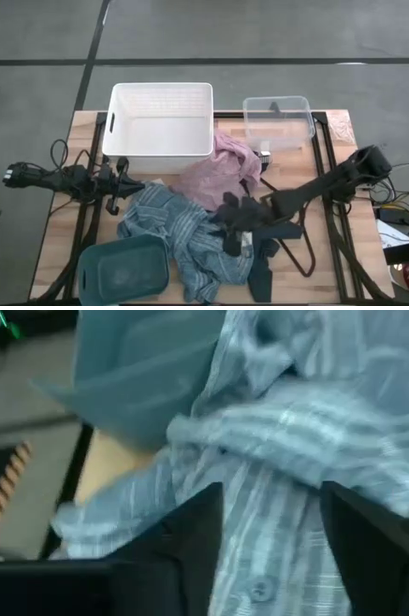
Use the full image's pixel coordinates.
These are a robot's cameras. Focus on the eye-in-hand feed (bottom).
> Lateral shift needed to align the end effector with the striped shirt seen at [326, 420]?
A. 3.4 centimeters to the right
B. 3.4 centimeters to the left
A. 3.4 centimeters to the right
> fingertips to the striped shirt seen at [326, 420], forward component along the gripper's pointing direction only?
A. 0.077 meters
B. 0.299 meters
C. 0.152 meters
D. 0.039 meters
A. 0.077 meters
